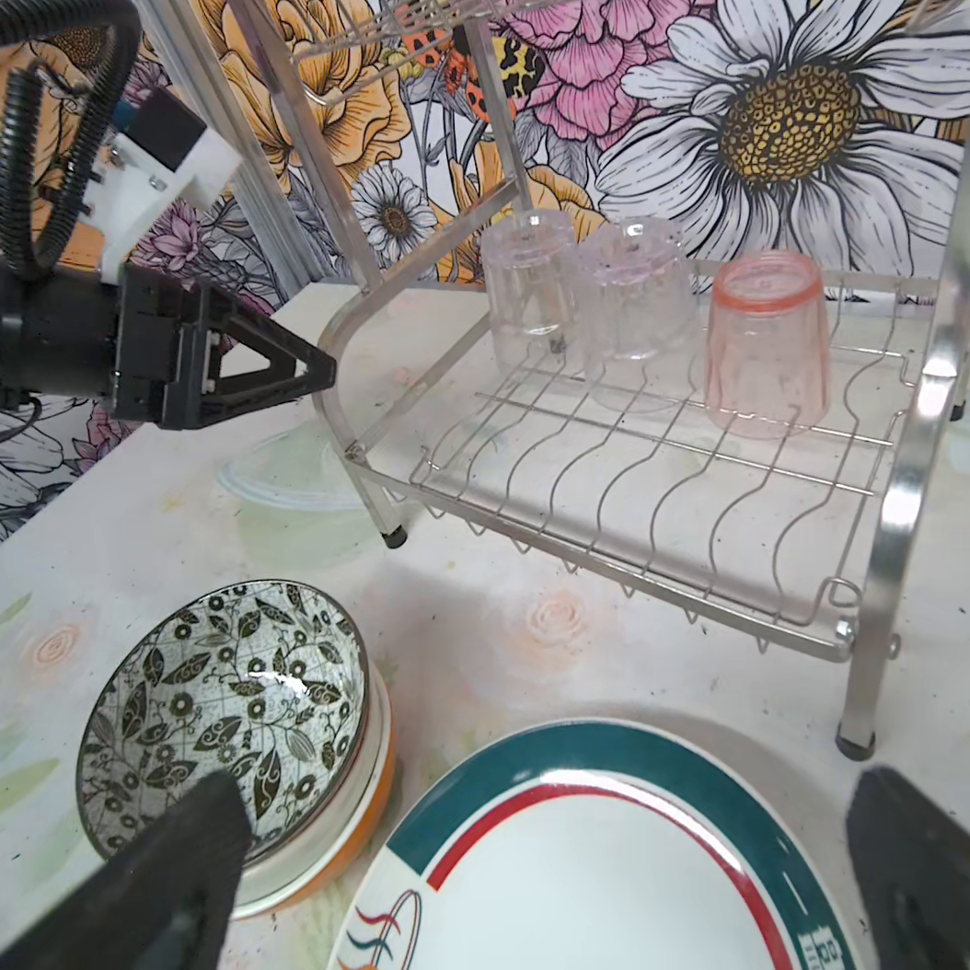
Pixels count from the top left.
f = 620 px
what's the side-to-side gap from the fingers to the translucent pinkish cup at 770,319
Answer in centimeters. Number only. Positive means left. -11.6
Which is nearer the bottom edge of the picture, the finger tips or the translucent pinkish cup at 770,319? the finger tips
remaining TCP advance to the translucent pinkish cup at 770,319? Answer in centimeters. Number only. 24.3
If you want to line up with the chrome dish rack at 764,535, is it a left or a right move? right
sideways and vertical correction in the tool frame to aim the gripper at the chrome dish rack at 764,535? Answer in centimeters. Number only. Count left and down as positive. (-13.6, 12.6)
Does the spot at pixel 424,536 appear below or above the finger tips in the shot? above
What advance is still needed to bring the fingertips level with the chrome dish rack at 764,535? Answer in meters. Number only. 0.252
